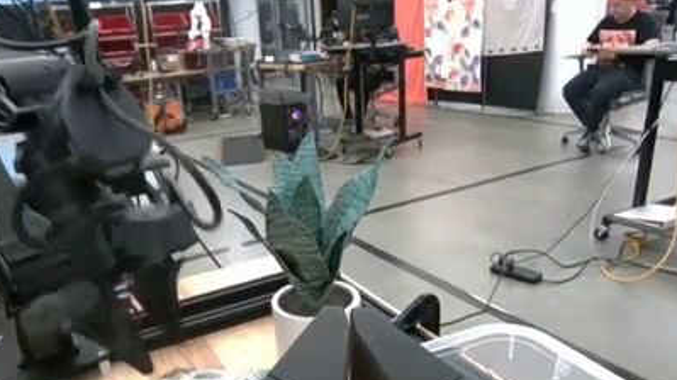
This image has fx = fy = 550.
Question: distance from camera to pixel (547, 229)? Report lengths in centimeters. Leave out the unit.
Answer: 341.5

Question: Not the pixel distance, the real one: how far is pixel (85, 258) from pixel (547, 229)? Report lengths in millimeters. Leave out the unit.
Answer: 3339

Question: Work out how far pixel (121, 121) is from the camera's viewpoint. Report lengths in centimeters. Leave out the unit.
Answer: 40.8

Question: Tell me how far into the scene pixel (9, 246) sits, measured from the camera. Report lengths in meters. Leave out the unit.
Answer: 0.507

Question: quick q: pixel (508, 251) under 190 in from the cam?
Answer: yes

